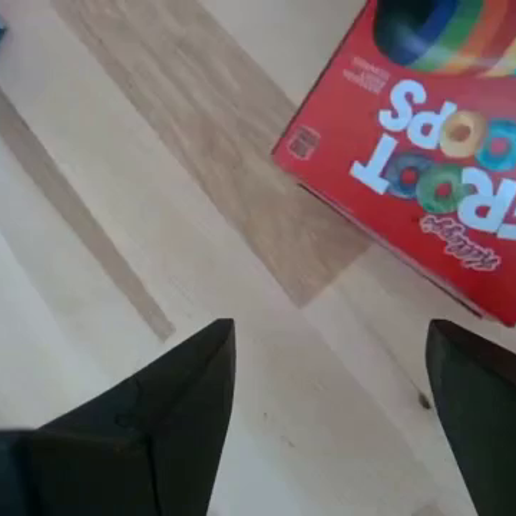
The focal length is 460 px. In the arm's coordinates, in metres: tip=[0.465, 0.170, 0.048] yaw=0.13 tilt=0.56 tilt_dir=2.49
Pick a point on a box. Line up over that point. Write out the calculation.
Box: at (493, 108)
Spot straight below the gripper: (379, 321)
Offset right in the picture ≈ 0.036 m
Offset up in the picture ≈ 0.053 m
Picture right, in the arm's axes = (cos(yaw), sin(yaw)) = (cos(0.13), sin(0.13)) = (0.992, 0.130)
Picture up, in the arm's axes = (-sin(yaw), cos(yaw)) = (-0.130, 0.992)
Move = offset right × picture right + offset up × picture up = 0.036 × (0.992, 0.130) + 0.053 × (-0.130, 0.992) = (0.029, 0.057) m
Goal = tip + move = (0.465, 0.170) + (0.029, 0.057) = (0.494, 0.227) m
Distance to move = √(0.029² + 0.057²) = 0.064 m
Lined up before the move (within 0.02 m)? 0.064 ≥ 0.02, so no
